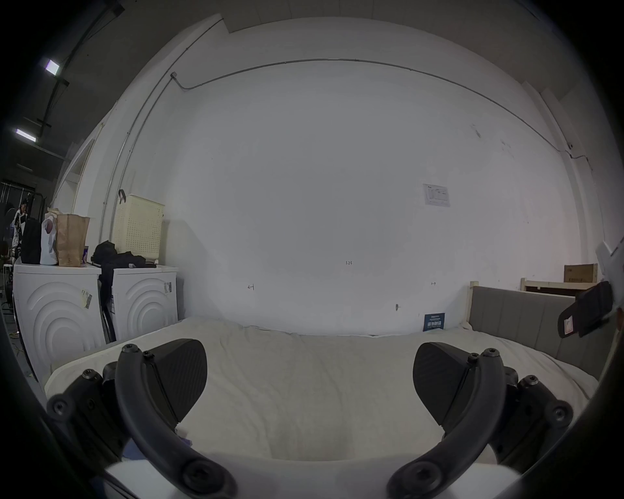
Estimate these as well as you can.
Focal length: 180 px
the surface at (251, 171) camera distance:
1.3 metres
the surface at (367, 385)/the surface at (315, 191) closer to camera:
the surface at (367, 385)
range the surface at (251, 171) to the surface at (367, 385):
1.5 metres
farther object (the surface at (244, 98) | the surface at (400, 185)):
the surface at (244, 98)
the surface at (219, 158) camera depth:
1.3 metres
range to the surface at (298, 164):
1.2 metres
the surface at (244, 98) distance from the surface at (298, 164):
1.1 metres
